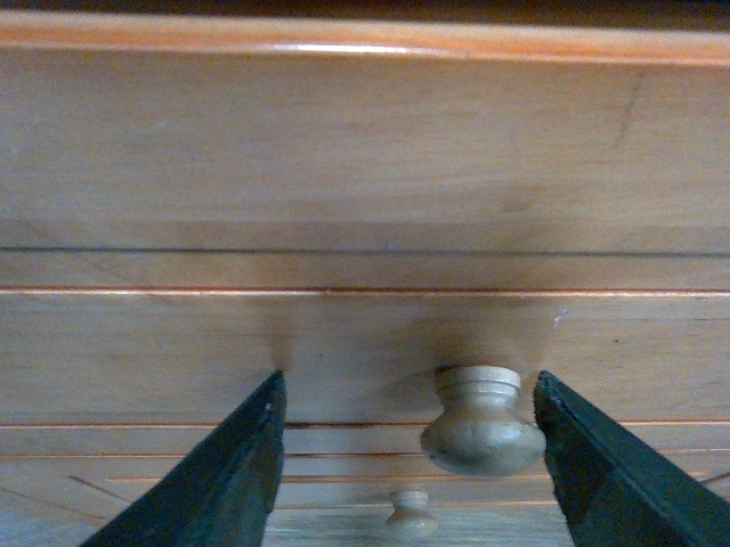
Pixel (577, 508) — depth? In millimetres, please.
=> 81
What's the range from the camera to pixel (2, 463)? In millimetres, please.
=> 155
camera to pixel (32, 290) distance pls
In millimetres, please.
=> 70
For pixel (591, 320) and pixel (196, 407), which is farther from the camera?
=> pixel (196, 407)
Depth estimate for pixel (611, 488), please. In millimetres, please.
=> 72
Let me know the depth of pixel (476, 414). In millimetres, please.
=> 85
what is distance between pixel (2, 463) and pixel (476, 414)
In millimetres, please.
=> 166
